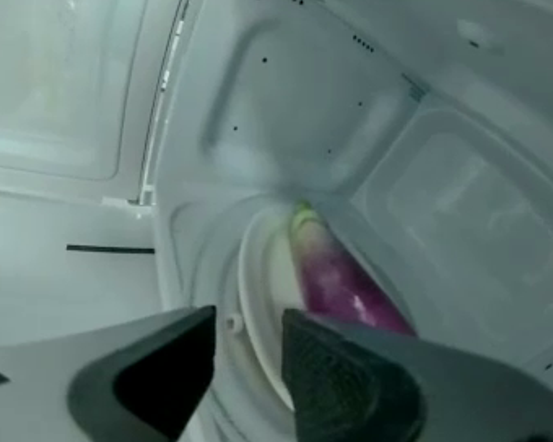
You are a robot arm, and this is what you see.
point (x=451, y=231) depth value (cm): 24.9
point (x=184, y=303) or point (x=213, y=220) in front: point (x=184, y=303)
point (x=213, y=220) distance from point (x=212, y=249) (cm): 3.0
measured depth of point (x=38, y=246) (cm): 15.0
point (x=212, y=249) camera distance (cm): 17.4
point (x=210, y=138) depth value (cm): 18.7
